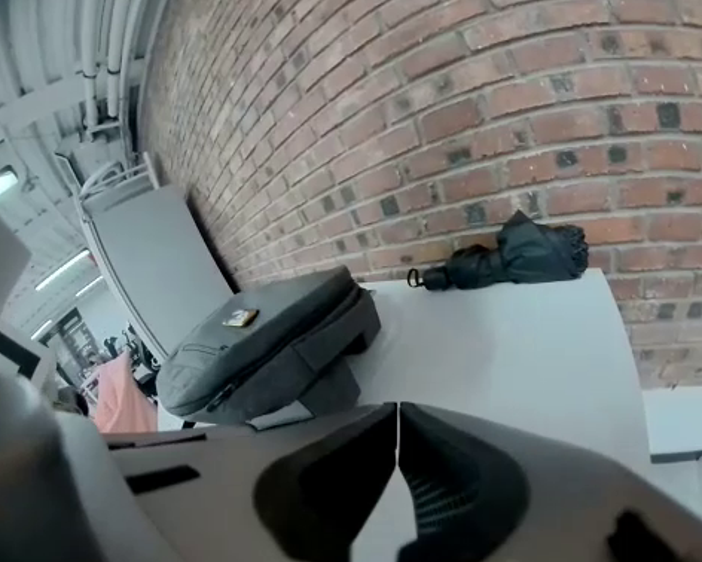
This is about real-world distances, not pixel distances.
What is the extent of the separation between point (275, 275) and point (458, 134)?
868 mm

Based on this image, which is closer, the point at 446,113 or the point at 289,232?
the point at 446,113

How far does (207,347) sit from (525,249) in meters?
0.513

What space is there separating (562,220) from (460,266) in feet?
0.653

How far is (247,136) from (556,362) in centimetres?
92.2

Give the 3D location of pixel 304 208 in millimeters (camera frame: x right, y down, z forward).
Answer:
(-140, -210, 655)

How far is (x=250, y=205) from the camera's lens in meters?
0.834

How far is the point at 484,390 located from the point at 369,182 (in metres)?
0.451

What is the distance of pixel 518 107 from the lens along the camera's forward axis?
0.771 ft

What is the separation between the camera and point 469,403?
186 mm

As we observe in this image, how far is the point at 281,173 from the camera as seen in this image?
63.8 cm

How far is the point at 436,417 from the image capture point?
0.259 feet

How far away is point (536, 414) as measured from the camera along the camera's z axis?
0.137 m

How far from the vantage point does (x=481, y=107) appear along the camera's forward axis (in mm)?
271

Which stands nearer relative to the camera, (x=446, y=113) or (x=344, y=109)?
(x=446, y=113)

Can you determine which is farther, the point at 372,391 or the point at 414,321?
the point at 414,321

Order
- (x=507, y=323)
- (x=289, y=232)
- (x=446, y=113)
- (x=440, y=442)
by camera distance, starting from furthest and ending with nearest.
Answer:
(x=289, y=232) > (x=446, y=113) > (x=507, y=323) > (x=440, y=442)

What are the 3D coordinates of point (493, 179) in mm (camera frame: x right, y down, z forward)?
(233, -180, 315)

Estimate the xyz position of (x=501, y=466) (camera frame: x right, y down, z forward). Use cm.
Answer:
(4.0, 5.2, 4.1)

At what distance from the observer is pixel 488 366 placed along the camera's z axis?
0.209 m

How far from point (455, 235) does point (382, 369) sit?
11.64 inches

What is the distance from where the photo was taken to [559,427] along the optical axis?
0.115 meters

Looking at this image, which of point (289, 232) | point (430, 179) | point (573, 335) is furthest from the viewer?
point (289, 232)
